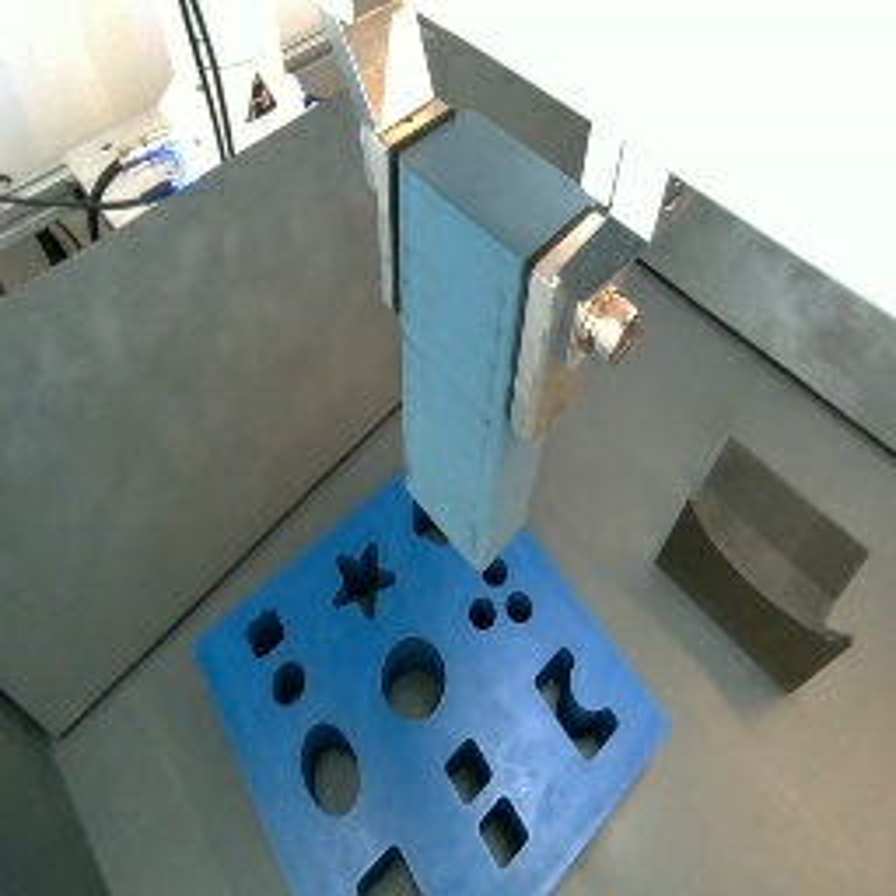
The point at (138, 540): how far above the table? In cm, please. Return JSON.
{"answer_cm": 4.8}
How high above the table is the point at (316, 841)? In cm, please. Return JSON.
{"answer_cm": 4.9}
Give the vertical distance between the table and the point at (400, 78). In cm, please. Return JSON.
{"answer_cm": 34.4}
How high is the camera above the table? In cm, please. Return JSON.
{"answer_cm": 40.8}
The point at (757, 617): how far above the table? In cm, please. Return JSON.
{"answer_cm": 3.7}
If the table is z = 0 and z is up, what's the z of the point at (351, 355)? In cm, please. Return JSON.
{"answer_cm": 4.8}
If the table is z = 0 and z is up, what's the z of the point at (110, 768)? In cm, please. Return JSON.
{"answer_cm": 0.0}
